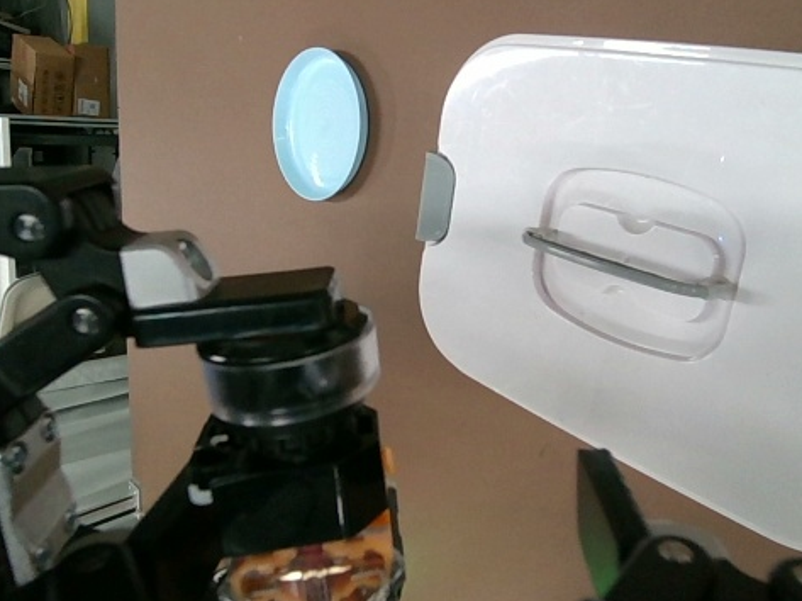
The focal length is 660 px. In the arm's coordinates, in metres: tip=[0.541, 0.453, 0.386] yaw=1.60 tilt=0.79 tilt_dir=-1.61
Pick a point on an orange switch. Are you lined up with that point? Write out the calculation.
Orange switch: at (307, 578)
Spot straight below the gripper: (750, 319)
Error right in the picture ≈ 0.027 m (measured in the arm's xy plane; from this camera angle, the point appears left of the landing spot)
Error up in the picture ≈ 0.003 m
Picture right, in the arm's axes = (cos(yaw), sin(yaw)) = (cos(1.60), sin(1.60)) = (-0.029, 1.000)
Picture up, in the arm's axes = (-sin(yaw), cos(yaw)) = (-1.000, -0.029)
Move = error right × picture right + error up × picture up = 0.027 × (-0.029, 1.000) + 0.003 × (-1.000, -0.029) = (-0.004, 0.027) m
Target = tip + move = (0.541, 0.453) + (-0.004, 0.027) = (0.537, 0.480) m
Length of the move = √((-0.004)² + 0.027²) = 0.027 m
Lined up (within 0.02 m)? 0.027 ≥ 0.02, so no
